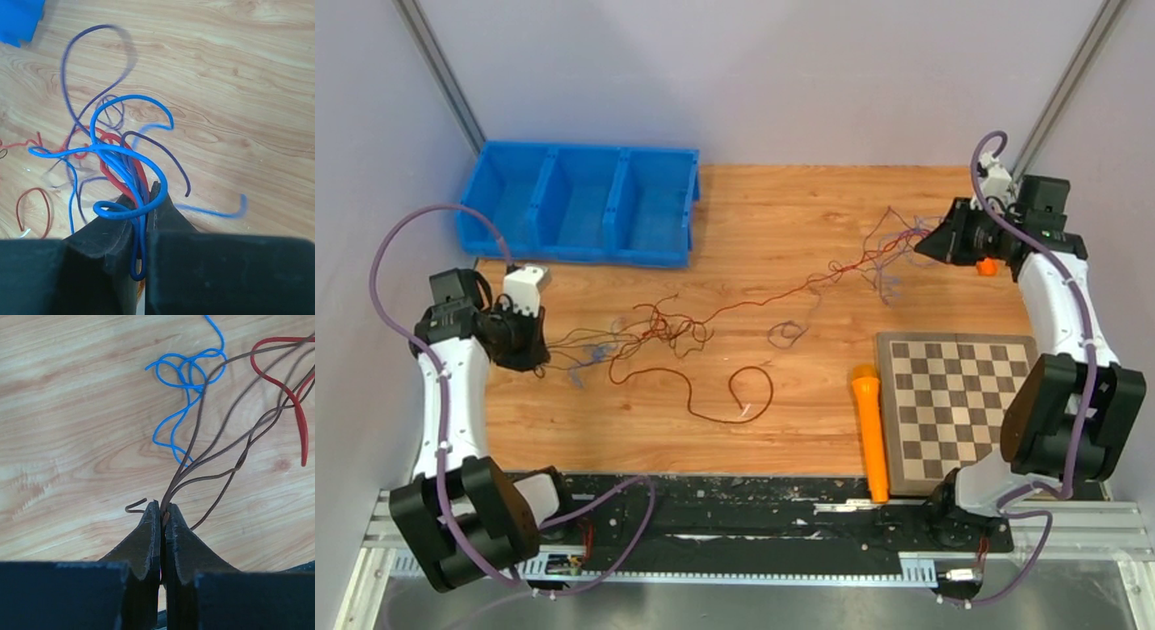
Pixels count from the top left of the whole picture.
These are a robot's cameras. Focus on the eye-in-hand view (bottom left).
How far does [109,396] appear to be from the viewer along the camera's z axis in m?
0.239

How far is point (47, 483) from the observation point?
0.831 feet

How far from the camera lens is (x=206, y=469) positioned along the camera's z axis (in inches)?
10.27

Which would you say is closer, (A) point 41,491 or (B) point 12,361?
(B) point 12,361

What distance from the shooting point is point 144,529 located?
104mm

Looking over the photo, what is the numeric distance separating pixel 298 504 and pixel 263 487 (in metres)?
0.044

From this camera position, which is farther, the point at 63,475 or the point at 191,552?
the point at 63,475

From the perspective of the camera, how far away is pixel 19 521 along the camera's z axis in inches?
10.27

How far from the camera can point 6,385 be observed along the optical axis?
0.757 ft

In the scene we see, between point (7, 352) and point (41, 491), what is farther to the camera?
point (41, 491)

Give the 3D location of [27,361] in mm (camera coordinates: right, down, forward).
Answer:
(-102, -88, 227)

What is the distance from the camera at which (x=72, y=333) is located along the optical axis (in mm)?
225

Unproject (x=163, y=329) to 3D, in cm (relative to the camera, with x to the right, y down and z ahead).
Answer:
(0.5, -11.5, 22.9)

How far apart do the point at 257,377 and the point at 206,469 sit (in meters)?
0.091

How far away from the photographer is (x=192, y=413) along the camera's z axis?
0.811ft

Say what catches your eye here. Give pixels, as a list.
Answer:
- blue wire (186, 377)
- red wire (301, 420)

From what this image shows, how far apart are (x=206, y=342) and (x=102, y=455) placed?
130 mm

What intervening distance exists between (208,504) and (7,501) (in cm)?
18.3
